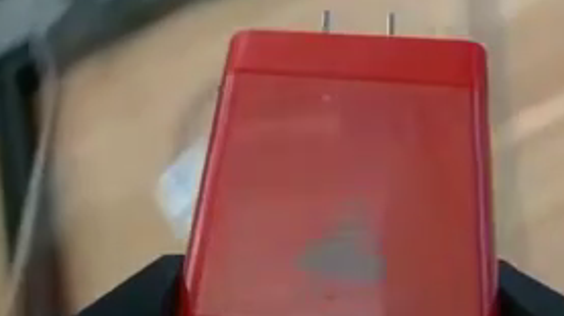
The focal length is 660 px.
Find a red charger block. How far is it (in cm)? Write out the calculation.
Location: (341, 215)
Edges: (195, 208), (492, 222)
Size in pixels = √((492 - 195)² + (222 - 208)²) = 297 px
True size ≈ 4.3 cm
Depth = focal length · true size / size in pixels = 660 · 4.3 / 297 = 9.6 cm
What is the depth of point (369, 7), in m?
0.33
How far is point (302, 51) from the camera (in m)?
0.11
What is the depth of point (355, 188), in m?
0.10
